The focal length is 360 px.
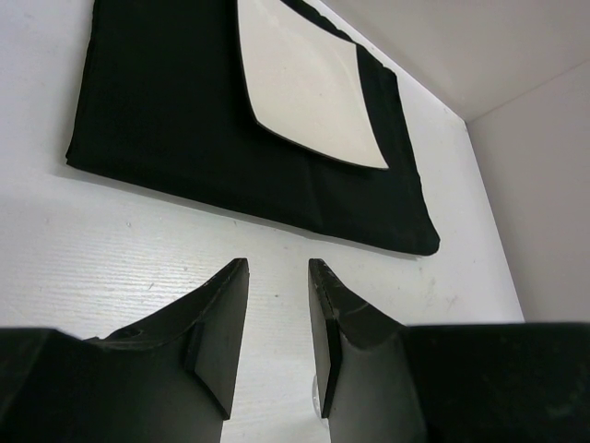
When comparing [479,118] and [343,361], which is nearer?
[343,361]

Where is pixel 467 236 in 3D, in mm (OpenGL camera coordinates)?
(313, -18, -660)

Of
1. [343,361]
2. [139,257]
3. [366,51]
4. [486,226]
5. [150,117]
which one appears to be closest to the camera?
[343,361]

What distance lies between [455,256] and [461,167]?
0.850 ft

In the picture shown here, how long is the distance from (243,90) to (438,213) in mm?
399

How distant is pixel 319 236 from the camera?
1.248ft

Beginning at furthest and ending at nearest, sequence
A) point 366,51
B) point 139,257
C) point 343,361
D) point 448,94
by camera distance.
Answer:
1. point 448,94
2. point 366,51
3. point 139,257
4. point 343,361

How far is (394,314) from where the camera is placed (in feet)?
1.394

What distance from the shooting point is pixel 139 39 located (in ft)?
0.943

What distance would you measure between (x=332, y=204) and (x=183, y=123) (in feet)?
0.583

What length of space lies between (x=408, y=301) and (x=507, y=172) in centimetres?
57.4

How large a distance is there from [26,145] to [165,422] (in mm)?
231

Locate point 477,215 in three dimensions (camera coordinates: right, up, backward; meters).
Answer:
(0.367, 0.023, -0.734)

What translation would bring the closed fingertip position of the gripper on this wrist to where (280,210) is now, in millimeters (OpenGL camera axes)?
(-10, 31, -189)

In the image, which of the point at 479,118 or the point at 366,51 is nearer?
the point at 366,51

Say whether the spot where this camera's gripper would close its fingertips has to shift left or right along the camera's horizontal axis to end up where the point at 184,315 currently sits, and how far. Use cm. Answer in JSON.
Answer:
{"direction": "left", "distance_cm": 2.1}

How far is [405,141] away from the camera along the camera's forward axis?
58.0cm

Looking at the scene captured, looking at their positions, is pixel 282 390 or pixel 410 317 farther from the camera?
pixel 410 317

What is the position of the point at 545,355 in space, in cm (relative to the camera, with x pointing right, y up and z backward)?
(2.3, -1.2, -3.2)

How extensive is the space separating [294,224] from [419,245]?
214mm

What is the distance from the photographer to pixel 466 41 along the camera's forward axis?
0.697 meters

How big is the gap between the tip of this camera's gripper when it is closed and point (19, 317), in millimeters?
154

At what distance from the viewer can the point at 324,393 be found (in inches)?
4.13

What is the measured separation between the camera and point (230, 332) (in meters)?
0.114

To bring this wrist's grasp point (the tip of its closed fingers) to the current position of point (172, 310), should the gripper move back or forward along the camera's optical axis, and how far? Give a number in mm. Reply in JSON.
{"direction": "back", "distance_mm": 60}

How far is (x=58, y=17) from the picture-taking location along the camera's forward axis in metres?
0.265

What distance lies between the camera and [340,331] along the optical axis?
0.249 ft
